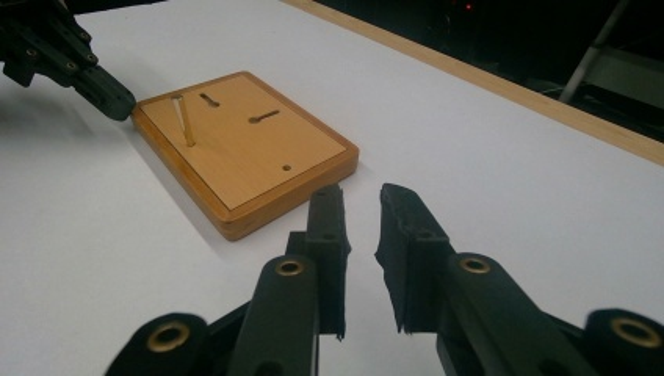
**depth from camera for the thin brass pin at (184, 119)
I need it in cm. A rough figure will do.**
That's 25 cm.

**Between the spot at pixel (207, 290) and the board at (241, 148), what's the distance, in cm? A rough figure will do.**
Roughly 11 cm in a straight line.

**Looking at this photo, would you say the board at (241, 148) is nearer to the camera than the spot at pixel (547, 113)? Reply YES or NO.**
YES

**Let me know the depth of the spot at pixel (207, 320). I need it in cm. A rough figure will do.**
Approximately 19 cm.

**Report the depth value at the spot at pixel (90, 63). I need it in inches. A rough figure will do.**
Maybe 10 in.

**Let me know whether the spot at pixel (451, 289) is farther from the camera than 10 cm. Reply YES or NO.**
NO

